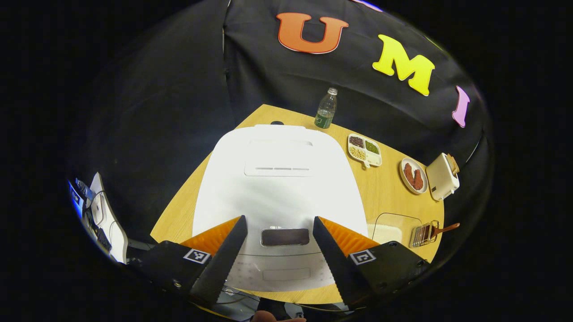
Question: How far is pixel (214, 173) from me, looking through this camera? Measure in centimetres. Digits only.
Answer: 18.7

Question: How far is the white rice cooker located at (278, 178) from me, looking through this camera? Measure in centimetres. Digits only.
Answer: 19.2

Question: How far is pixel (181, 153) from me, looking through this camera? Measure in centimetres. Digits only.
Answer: 63.5

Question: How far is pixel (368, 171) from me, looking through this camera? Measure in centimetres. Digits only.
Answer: 43.6

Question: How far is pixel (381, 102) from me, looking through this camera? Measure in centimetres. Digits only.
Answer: 50.4

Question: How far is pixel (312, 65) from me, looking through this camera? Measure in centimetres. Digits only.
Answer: 47.4

